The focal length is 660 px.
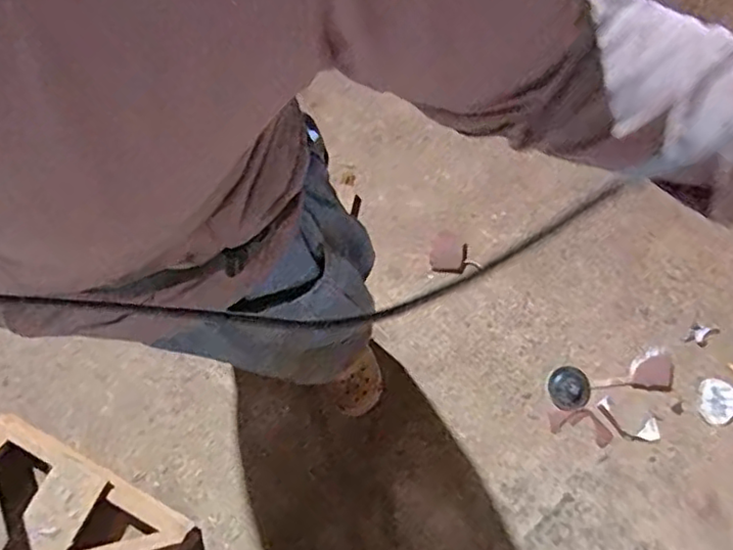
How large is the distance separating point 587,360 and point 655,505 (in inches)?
12.29

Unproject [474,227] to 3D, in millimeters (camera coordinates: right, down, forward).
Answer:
(228, -100, 1393)

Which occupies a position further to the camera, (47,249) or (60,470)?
(60,470)

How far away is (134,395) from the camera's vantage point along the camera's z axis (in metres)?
1.357

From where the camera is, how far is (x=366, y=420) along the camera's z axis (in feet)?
4.344

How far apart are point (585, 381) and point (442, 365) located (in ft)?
0.963

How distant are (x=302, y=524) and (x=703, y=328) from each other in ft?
2.998

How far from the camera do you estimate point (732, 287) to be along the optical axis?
4.505 ft

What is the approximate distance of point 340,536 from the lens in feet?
4.343

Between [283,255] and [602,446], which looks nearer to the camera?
[283,255]

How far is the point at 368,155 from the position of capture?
1.457m

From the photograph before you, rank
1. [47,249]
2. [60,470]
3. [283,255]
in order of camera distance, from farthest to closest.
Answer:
[60,470] → [283,255] → [47,249]

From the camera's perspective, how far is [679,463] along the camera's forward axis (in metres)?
1.326

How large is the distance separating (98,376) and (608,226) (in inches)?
43.39

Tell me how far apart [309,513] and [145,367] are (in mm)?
444

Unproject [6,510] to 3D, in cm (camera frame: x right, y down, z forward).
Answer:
(-69.7, 45.6, 129.1)

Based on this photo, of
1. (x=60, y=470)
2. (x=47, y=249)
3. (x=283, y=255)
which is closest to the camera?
(x=47, y=249)

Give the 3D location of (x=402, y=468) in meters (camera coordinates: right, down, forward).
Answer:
(0.070, 0.378, 1.296)

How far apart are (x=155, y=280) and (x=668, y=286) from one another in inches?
47.96

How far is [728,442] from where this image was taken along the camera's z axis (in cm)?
132.8

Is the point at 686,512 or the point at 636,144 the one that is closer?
the point at 636,144

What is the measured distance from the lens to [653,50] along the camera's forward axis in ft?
1.014

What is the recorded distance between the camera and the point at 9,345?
1.387 meters
